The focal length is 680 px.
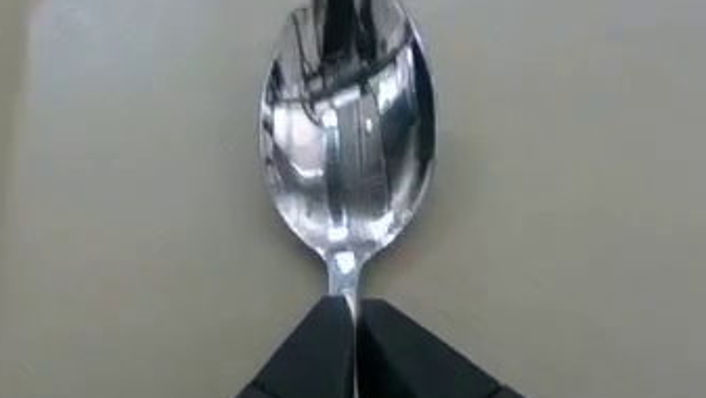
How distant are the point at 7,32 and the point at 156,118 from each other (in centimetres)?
4.6

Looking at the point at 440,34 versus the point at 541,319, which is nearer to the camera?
the point at 541,319

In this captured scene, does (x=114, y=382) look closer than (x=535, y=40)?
Yes

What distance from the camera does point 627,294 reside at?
124 mm

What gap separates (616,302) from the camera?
0.406 feet

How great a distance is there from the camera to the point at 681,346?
0.394ft

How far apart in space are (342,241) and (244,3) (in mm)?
72

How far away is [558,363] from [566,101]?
0.185 ft

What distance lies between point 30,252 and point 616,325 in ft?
0.370

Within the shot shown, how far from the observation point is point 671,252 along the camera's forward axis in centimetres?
12.8

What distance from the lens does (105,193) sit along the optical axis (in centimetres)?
13.9

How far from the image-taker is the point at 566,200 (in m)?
0.134

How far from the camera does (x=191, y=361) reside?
0.402ft

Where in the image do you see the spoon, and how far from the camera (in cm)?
(348, 120), 12.9 cm

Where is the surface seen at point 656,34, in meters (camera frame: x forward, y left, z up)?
(0.154, -0.066, 0.036)

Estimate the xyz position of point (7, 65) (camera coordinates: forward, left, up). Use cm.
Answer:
(15.2, 8.1, 3.1)

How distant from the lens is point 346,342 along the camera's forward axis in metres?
0.087
